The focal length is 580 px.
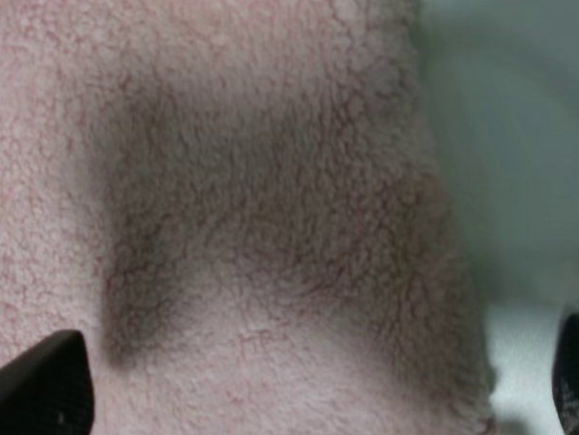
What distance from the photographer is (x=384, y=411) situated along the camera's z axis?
12.9cm

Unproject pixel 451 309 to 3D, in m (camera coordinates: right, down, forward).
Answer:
(0.033, 0.019, 0.121)

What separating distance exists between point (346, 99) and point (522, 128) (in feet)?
0.110

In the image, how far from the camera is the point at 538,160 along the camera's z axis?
0.365 ft

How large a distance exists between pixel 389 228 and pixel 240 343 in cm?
4.4

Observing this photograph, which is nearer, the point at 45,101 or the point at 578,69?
the point at 578,69

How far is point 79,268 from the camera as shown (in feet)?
0.446

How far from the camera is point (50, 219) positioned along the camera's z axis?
136mm

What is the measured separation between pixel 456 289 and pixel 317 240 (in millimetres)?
30

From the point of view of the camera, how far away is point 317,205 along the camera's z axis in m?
0.119

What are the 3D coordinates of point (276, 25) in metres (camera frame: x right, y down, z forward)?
(-0.003, -0.037, 0.113)

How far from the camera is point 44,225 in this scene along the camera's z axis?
13.7cm

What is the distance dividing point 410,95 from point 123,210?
0.215 feet

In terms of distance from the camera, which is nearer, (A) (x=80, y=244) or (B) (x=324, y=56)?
(B) (x=324, y=56)

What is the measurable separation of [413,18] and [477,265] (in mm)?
50

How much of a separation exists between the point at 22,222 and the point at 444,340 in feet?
0.325

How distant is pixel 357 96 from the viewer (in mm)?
114

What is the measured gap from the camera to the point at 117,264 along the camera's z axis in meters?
0.131

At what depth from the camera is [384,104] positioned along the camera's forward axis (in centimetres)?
11.3

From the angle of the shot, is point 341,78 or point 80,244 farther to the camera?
point 80,244

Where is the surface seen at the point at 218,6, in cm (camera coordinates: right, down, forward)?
(-1.4, -4.1, 11.4)
